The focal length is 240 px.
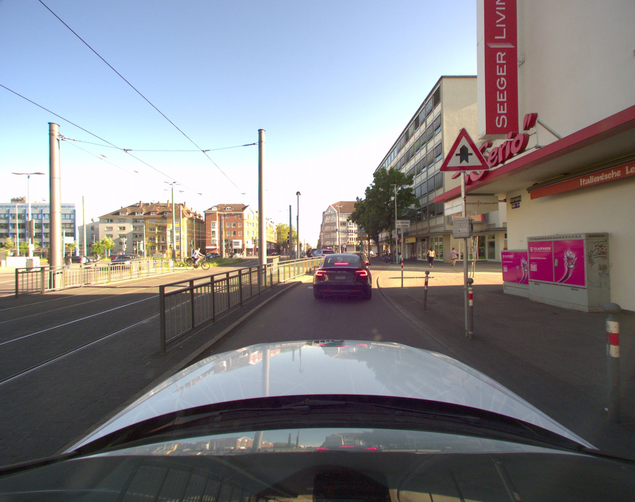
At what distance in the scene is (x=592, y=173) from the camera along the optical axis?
5.11 meters

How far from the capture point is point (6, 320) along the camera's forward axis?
210 inches

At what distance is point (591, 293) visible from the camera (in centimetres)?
522

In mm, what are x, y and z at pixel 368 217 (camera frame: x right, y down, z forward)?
(5526, -3780, 28367)

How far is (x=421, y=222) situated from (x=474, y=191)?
24.7 meters

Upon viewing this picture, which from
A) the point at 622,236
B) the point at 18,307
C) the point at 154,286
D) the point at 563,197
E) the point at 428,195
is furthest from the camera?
the point at 428,195

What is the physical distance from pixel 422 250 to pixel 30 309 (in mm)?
32900

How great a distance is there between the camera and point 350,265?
697 centimetres

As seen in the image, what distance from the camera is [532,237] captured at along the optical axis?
640 centimetres

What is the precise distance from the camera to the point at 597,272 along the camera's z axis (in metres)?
5.25

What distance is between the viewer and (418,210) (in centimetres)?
3221

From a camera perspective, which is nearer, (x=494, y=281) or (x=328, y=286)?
(x=328, y=286)

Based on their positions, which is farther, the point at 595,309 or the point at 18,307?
the point at 18,307

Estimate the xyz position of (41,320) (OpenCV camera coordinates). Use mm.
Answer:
(-5977, 1501, 5070)

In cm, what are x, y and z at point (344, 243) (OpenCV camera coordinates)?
(717, -208, 7684)

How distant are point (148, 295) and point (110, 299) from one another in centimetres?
96

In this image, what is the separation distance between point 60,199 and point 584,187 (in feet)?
55.6

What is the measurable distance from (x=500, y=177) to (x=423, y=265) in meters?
16.8

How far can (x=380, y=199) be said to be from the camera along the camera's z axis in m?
27.5

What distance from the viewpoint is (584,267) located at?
5.24m

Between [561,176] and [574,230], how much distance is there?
137 centimetres

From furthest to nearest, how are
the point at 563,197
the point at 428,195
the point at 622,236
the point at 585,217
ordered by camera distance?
the point at 428,195, the point at 563,197, the point at 585,217, the point at 622,236

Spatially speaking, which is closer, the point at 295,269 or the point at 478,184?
the point at 478,184
